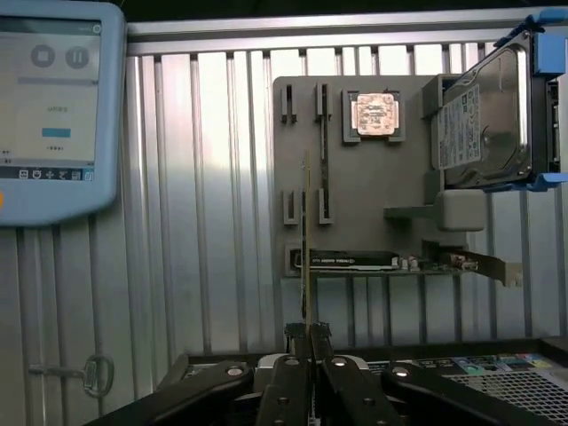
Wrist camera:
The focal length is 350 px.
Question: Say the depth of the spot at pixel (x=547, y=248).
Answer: 15.2 inches

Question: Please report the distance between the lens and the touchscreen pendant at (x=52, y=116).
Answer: 13.7 inches

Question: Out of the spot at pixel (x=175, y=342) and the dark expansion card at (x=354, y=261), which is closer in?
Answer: the dark expansion card at (x=354, y=261)

